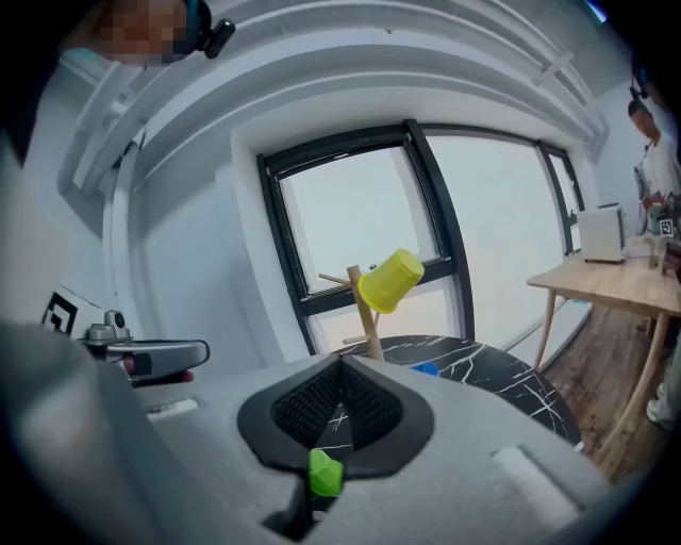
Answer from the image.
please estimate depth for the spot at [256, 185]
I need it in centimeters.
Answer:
69.9 centimeters
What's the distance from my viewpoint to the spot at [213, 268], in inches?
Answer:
20.9 inches
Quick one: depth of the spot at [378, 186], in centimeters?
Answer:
84.3 centimeters
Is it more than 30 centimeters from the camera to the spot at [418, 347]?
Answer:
yes
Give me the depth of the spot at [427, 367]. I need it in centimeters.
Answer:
21.7 centimeters
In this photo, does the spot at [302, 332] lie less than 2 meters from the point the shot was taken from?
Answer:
yes
